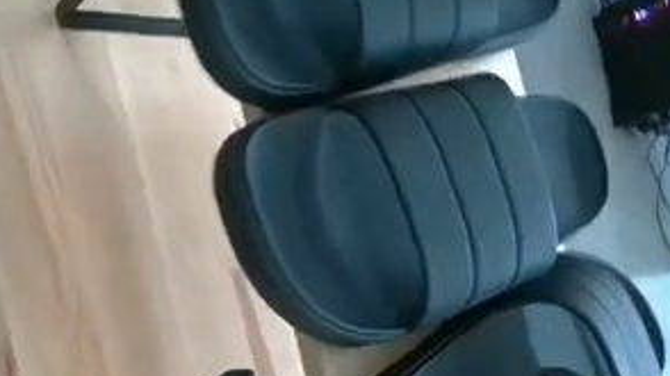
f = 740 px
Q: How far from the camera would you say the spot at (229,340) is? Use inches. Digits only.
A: 16.8
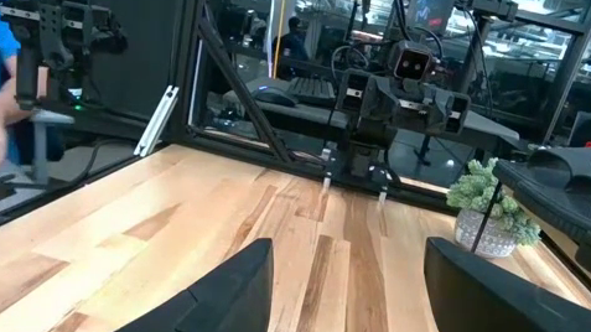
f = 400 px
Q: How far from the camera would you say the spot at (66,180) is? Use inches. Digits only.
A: 21.4
